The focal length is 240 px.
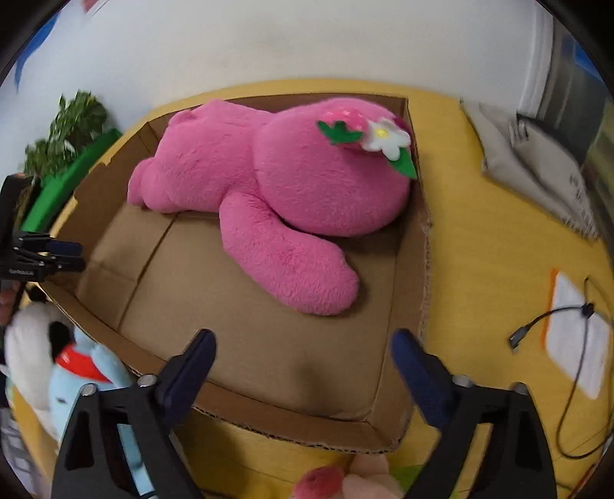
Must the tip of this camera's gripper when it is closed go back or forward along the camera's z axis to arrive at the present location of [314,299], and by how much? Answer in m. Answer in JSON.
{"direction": "forward", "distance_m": 0.040}

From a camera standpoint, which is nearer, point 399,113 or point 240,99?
point 399,113

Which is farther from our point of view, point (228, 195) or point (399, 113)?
point (399, 113)

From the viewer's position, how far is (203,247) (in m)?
0.23

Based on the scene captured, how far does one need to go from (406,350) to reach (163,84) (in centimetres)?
105.8

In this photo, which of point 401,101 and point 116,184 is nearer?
point 401,101

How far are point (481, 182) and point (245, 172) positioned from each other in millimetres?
313

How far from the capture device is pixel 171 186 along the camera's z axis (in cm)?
20.6

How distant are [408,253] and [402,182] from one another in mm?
53

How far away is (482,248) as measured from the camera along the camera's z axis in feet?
0.67

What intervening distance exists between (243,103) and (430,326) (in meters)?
0.37

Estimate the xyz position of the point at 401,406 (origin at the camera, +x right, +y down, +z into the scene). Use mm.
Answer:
(50, 73, 98)

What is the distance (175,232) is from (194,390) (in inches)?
8.85

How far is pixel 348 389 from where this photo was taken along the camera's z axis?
0.15 m

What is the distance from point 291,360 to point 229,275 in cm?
9.7

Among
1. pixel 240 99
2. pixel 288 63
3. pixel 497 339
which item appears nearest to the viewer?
pixel 497 339

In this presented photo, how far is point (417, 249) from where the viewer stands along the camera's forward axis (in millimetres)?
144

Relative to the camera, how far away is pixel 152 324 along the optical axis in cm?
19.8

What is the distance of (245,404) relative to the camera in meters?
0.14

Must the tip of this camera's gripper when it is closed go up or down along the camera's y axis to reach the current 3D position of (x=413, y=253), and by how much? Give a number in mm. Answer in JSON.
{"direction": "up", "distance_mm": 43}

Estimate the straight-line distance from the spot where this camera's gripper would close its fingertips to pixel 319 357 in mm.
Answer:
55

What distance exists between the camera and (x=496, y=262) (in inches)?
7.66

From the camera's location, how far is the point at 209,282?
8.37 inches

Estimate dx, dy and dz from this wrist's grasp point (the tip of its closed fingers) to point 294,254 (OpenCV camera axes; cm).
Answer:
(-0.8, -4.3, 4.8)

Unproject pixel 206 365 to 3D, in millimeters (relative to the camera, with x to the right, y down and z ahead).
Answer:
(-42, 44, 90)

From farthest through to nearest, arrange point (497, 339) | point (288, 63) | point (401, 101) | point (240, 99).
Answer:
1. point (288, 63)
2. point (240, 99)
3. point (401, 101)
4. point (497, 339)

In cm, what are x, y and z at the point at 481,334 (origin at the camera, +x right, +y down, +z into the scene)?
(16.4, 6.5, 16.4)
